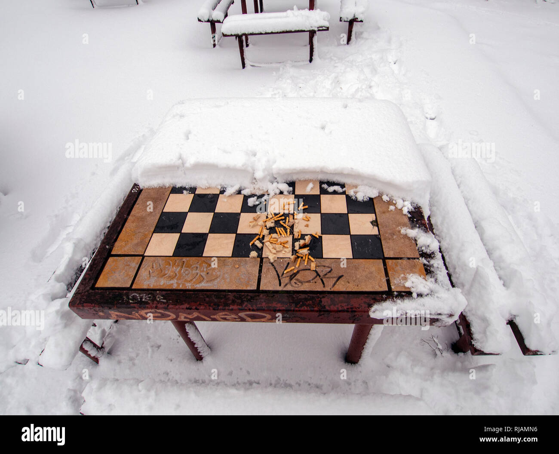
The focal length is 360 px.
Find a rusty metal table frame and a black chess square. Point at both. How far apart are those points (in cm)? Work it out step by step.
Rusty metal table frame: at (223, 302), depth ~ 57.2 cm
Black chess square: at (190, 245), depth ~ 64.3 cm
Difference in the image plane ~ 11.0 cm
Depth difference = 64.3 - 57.2 = 7.1 cm
Total distance = sqrt(difference in the image plane**2 + depth difference**2) = sqrt(11.0**2 + 7.1**2) = 13.1 cm
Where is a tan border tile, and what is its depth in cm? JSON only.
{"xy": [198, 274], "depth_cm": 60.3}
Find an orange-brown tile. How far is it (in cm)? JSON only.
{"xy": [324, 276], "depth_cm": 59.1}
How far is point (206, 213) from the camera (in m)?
0.693
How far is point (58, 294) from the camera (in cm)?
67.4
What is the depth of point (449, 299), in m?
0.562
